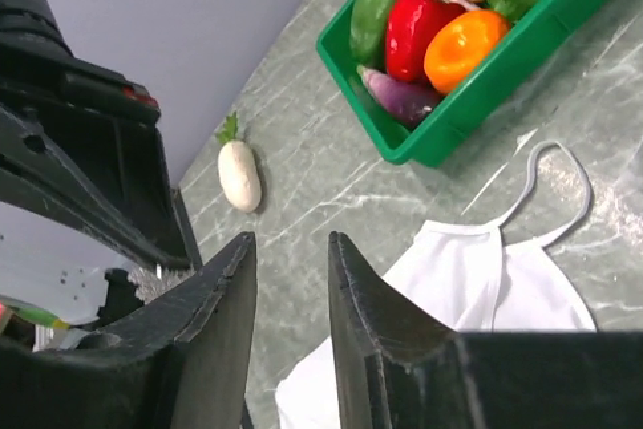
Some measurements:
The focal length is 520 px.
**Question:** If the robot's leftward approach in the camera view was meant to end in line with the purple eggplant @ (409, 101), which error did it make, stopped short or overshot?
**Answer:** overshot

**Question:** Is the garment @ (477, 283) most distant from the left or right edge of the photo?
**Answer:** left

